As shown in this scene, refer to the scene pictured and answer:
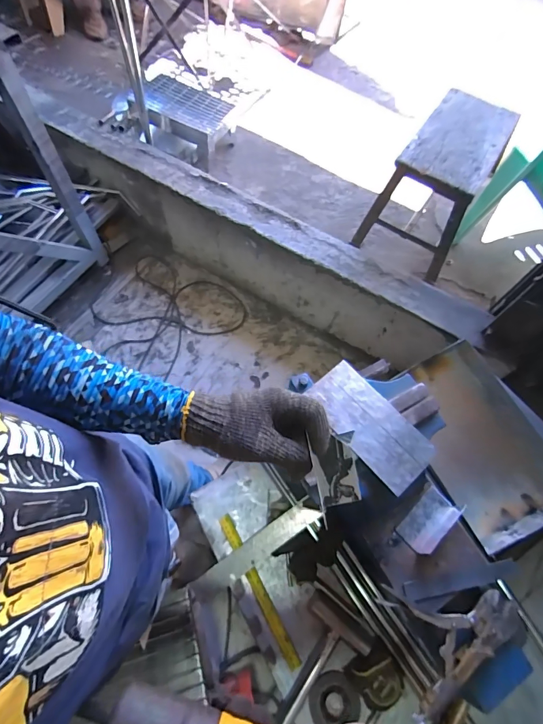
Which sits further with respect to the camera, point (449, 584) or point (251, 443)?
point (449, 584)

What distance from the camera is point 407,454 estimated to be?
57.7 centimetres

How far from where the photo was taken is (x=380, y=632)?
684 millimetres

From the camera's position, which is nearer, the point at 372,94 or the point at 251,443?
the point at 251,443

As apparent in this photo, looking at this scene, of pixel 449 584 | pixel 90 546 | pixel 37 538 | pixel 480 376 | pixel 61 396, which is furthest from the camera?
pixel 480 376

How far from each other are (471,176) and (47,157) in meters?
1.204

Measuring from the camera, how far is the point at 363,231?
1350 mm

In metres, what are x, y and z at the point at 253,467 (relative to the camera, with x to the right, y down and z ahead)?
(-0.038, 0.225, 0.808)

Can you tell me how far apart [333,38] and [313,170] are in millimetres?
983

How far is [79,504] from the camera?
313 millimetres

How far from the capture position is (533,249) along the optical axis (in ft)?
4.820

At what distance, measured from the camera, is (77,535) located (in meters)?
0.302

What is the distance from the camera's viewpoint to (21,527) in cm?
25.1

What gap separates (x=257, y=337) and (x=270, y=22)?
1.665m

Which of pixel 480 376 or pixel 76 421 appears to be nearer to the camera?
pixel 76 421

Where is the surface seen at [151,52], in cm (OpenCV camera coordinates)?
(-54.5, -141.2, 172.0)

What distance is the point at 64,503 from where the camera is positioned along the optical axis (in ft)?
0.968

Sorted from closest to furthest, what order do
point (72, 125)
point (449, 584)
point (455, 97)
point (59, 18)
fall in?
point (449, 584) → point (455, 97) → point (72, 125) → point (59, 18)

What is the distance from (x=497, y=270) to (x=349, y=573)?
1.188 meters

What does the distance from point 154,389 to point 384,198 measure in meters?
1.110

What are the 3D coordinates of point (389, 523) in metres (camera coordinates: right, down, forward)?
(0.189, 0.258, 0.601)

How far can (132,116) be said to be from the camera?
1468 mm

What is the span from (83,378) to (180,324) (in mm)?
1186
